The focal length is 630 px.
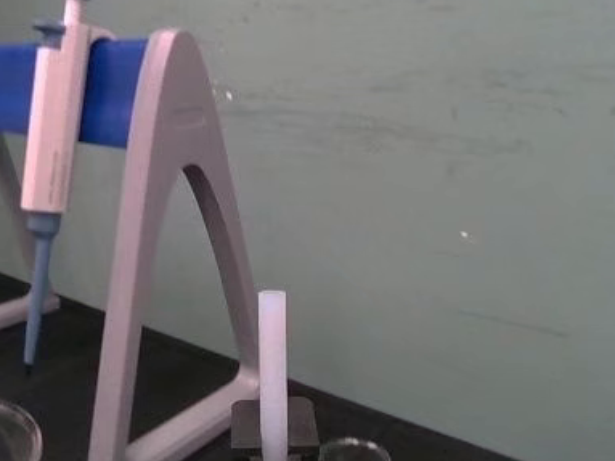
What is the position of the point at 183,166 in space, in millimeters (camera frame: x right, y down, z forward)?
(-77, -40, 385)

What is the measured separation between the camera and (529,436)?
0.713 meters

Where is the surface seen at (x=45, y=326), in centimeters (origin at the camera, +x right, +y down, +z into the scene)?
(-25.4, 9.4, 59.6)

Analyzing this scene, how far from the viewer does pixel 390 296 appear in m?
0.761

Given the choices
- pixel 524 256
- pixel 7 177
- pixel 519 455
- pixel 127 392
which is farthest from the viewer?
pixel 519 455

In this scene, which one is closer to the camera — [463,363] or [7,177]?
[7,177]

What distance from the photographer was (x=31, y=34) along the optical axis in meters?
1.018

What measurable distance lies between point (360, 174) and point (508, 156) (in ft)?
0.545

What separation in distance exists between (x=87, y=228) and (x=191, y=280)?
0.247 m

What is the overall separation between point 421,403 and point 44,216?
0.538 m

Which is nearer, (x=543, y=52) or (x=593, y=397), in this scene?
(x=543, y=52)

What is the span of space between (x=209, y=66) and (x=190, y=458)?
548 mm

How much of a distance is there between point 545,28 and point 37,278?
0.489 meters

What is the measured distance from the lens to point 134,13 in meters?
0.873

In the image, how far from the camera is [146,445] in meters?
0.403

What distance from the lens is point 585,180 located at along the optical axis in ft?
2.006

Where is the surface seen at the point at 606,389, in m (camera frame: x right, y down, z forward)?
(0.285, 0.152, 0.654)

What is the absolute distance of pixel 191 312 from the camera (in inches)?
37.62

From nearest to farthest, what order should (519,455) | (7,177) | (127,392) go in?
(127,392) → (7,177) → (519,455)

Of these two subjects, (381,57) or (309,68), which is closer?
(381,57)

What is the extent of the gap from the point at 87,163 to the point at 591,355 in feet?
2.517

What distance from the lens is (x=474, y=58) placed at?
0.636 meters

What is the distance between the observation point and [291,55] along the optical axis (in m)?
0.748
